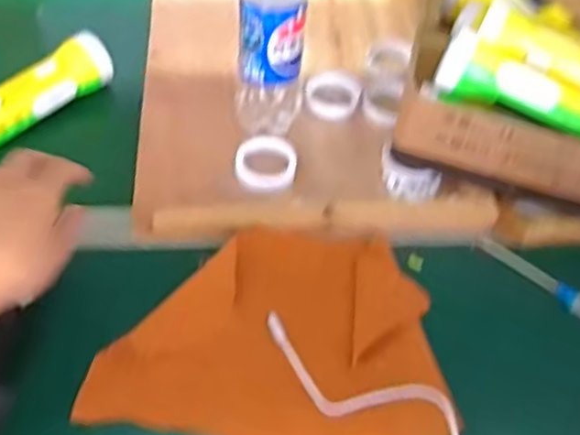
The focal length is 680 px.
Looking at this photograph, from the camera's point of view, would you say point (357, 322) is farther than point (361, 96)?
No

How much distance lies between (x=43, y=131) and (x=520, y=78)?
0.454 meters

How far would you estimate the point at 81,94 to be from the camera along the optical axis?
66.6 cm

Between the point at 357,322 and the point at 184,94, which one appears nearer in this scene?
the point at 357,322

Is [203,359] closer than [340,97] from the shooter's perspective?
Yes

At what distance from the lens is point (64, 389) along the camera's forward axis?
470 mm

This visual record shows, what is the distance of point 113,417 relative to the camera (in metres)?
0.468

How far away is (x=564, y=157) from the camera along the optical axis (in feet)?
1.731

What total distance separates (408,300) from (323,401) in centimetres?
10.4

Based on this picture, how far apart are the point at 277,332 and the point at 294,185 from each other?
0.492ft

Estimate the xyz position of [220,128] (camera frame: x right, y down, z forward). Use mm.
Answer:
(-65, -83, 634)

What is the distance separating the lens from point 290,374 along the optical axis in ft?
1.619

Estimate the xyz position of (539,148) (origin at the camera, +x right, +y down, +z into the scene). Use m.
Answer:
(0.191, -0.053, 0.531)

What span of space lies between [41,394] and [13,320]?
0.058 meters

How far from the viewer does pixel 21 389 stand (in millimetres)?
461

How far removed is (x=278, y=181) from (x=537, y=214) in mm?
220

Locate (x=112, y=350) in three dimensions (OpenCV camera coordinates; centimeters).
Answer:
(-12.6, 9.4, 48.6)

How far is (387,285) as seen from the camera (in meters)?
0.536

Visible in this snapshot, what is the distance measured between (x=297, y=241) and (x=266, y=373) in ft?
0.362

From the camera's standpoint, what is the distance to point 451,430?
1.539 ft

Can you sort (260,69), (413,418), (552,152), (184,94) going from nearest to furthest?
(413,418) < (552,152) < (260,69) < (184,94)

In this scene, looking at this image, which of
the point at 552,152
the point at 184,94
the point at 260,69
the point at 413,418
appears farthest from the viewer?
the point at 184,94

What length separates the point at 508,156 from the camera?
1.786ft
